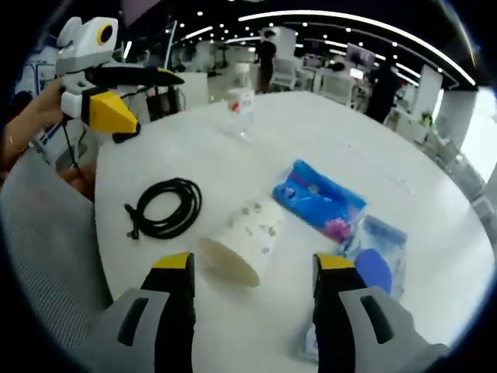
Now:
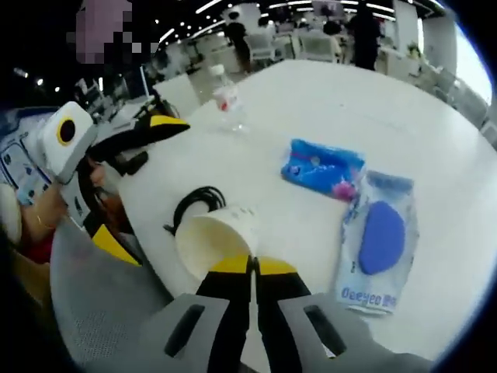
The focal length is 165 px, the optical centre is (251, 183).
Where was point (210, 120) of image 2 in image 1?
[214, 118]
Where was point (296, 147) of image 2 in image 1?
[298, 168]
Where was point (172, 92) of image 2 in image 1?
[188, 84]
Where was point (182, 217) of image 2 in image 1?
[148, 203]
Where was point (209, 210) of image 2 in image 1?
[180, 205]
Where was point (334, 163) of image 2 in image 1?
[331, 197]
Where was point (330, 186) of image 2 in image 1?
[324, 220]
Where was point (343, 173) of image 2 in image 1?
[340, 210]
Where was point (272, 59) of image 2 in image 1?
[291, 88]
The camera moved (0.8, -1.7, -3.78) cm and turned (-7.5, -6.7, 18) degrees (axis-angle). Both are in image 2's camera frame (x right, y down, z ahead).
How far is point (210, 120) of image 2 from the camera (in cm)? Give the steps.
Same point in image 1: (214, 118)
Lens distortion: too large to triangulate
Estimated depth ≈ 50.0 cm
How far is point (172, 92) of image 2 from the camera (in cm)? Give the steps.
Same point in image 1: (188, 84)
Lens distortion: too large to triangulate
Estimated depth ≈ 160.4 cm
